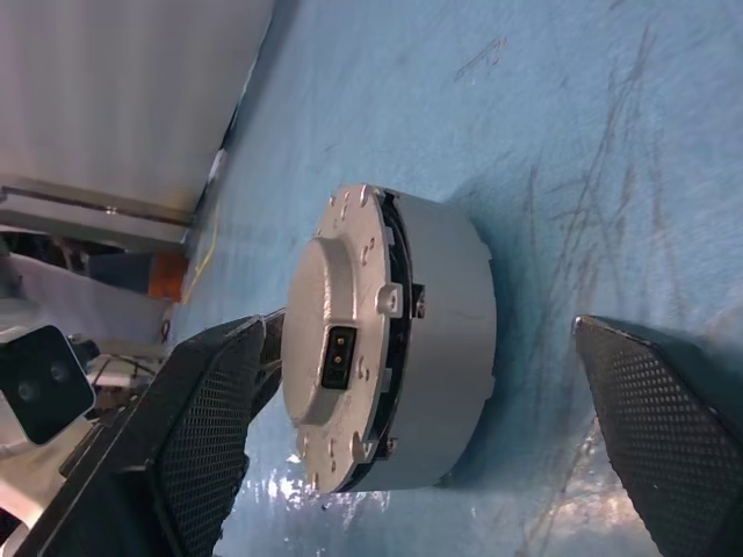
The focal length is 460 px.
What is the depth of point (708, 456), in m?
0.063
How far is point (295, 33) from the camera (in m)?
0.442
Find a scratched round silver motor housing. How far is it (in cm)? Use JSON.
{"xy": [388, 342], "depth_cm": 11.0}
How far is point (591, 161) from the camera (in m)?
0.113
